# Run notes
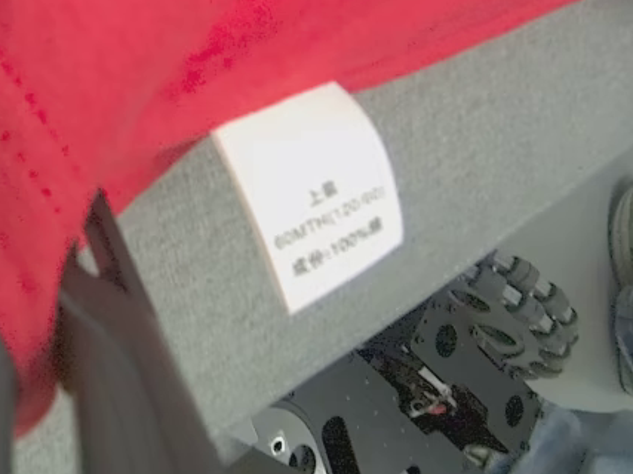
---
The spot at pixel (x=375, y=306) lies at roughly 0.26 m from the camera.
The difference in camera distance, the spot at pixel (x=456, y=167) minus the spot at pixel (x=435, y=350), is -0.40 m.
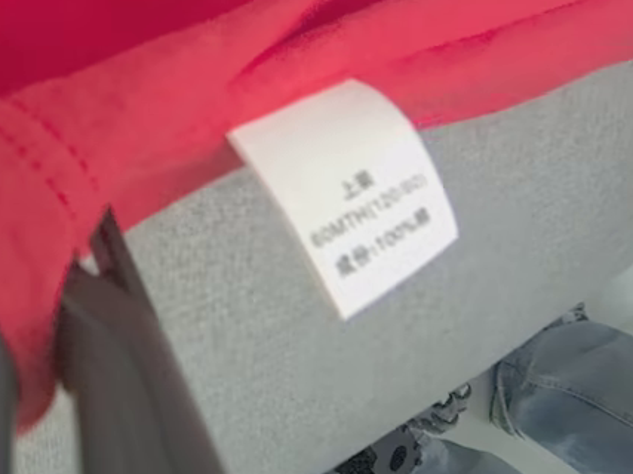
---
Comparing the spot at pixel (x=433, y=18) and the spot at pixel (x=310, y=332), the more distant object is the spot at pixel (x=310, y=332).
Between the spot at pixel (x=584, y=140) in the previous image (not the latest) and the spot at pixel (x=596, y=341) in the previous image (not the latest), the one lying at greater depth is the spot at pixel (x=596, y=341) in the previous image (not the latest).
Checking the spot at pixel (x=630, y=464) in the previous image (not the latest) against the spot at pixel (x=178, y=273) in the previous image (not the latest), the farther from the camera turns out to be the spot at pixel (x=630, y=464) in the previous image (not the latest).
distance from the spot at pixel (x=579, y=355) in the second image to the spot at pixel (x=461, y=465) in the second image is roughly 0.47 m
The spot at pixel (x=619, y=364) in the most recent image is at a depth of 1.55 m.
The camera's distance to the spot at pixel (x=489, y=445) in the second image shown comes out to 1.71 m.
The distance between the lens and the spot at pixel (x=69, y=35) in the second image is 0.14 m.
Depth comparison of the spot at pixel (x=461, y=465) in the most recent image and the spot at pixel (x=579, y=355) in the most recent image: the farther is the spot at pixel (x=579, y=355) in the most recent image.
